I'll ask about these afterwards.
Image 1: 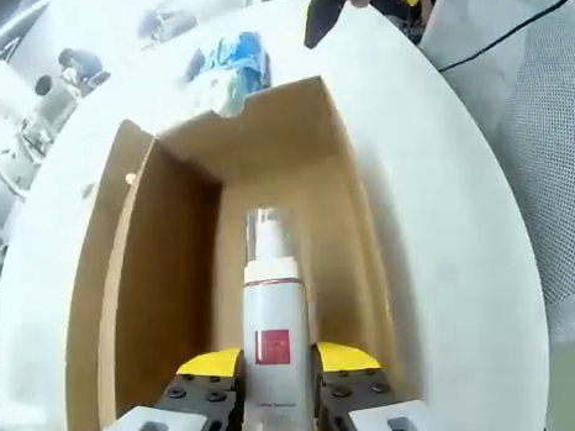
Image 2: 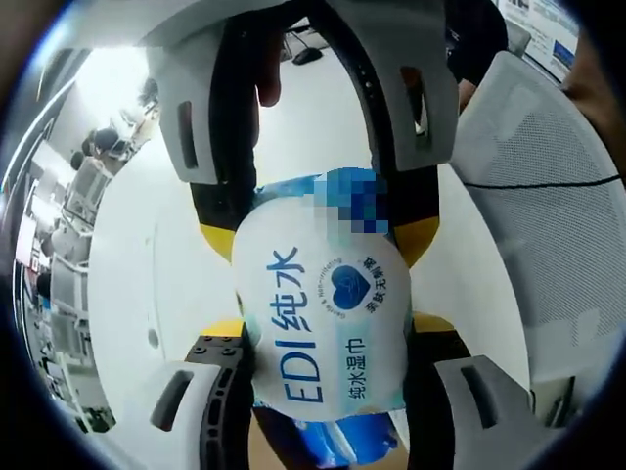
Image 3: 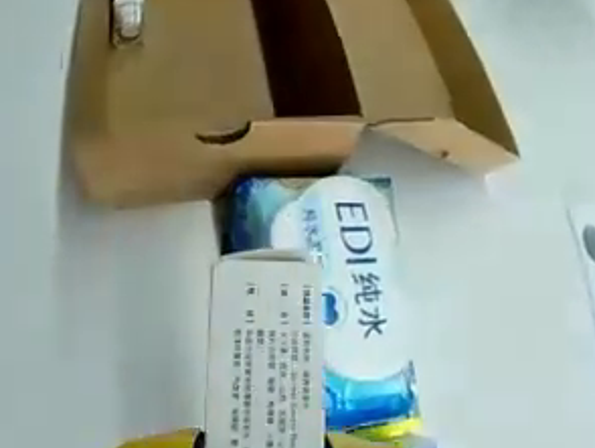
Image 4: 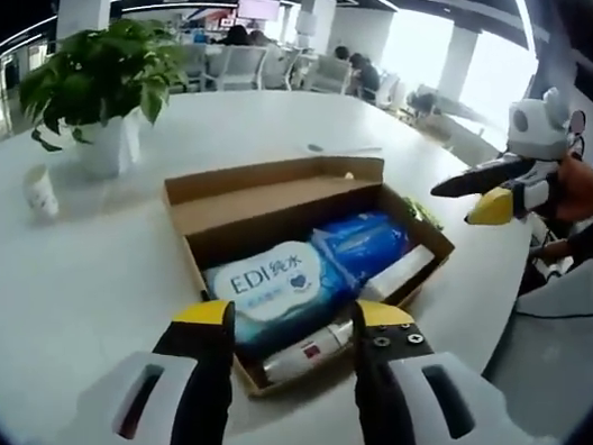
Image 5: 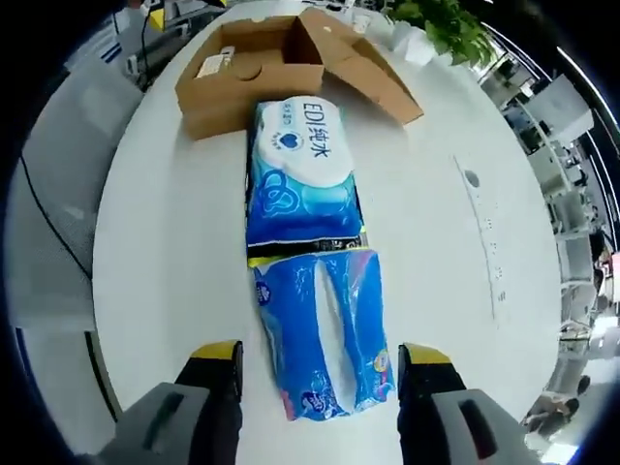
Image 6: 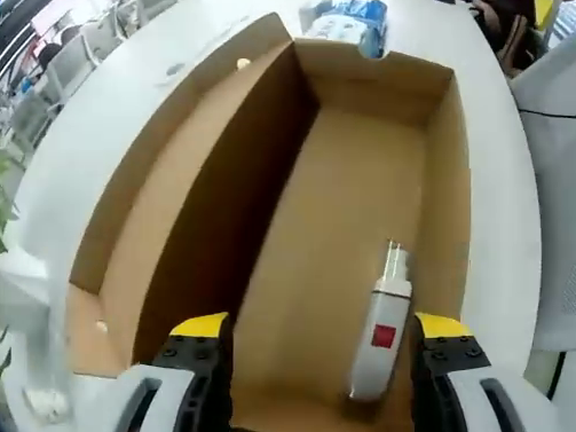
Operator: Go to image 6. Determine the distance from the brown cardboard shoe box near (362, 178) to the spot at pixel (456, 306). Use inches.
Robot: The distance separating the brown cardboard shoe box near (362, 178) and the spot at pixel (456, 306) is roughly 5.6 in.
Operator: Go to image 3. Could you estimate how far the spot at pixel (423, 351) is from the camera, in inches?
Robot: From where the picture was taken, the spot at pixel (423, 351) is about 10.9 in away.
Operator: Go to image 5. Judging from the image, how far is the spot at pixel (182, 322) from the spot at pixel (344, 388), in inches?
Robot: The direct distance between the spot at pixel (182, 322) and the spot at pixel (344, 388) works out to 6.2 in.
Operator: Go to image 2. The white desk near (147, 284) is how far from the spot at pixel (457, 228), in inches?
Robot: A straight line from the spot at pixel (457, 228) to the white desk near (147, 284) would be 21.7 in long.
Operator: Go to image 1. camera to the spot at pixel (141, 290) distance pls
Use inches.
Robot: In camera coordinates, the spot at pixel (141, 290) has a depth of 6.2 in.
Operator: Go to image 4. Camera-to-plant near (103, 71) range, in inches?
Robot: As far as I can tell, the plant near (103, 71) is 8.4 in from the camera.
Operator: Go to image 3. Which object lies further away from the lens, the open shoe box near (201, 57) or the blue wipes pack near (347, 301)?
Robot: Of the open shoe box near (201, 57) and the blue wipes pack near (347, 301), the one with the larger depth is the open shoe box.
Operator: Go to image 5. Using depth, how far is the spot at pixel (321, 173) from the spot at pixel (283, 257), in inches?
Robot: The 3D distance between the spot at pixel (321, 173) and the spot at pixel (283, 257) comes to 3.2 in.
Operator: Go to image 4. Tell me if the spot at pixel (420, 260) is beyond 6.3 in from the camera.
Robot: yes
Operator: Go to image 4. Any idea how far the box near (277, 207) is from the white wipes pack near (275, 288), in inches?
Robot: The actual distance between the box near (277, 207) and the white wipes pack near (275, 288) is close to 3.7 in.
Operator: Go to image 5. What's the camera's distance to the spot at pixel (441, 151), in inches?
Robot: The z-distance from the camera to the spot at pixel (441, 151) is 10.5 in.
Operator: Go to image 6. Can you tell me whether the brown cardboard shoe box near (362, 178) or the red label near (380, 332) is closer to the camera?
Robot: Of the brown cardboard shoe box near (362, 178) and the red label near (380, 332), the one in front from the camera's view is the red label.
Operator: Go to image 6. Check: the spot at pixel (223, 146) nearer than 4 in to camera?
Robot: no
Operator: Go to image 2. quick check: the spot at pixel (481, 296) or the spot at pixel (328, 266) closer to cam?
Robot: Comparing the spot at pixel (481, 296) and the spot at pixel (328, 266), the smaller distance from the camera belongs to the spot at pixel (328, 266).
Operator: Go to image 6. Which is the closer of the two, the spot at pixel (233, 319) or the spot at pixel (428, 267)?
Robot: Measured from the camera, the closer of the spot at pixel (233, 319) and the spot at pixel (428, 267) is the spot at pixel (428, 267).
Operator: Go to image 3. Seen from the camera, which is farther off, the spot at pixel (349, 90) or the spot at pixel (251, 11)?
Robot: Looking at the spot at pixel (349, 90) and the spot at pixel (251, 11), the one further back is the spot at pixel (251, 11).
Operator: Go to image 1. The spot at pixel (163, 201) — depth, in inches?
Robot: The spot at pixel (163, 201) sits 7.9 in from the camera.
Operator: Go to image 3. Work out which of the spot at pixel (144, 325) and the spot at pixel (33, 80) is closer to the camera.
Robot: Comparing the spot at pixel (144, 325) with the spot at pixel (33, 80), the nearer to the camera is the spot at pixel (144, 325).
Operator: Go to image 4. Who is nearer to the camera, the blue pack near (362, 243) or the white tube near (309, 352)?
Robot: Out of the blue pack near (362, 243) and the white tube near (309, 352), closest to the camera is the white tube.
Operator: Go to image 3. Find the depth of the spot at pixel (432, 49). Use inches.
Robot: The distance between the lens and the spot at pixel (432, 49) is 14.2 in.
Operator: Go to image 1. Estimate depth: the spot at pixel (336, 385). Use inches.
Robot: The range from the camera to the spot at pixel (336, 385) is 2.8 in.
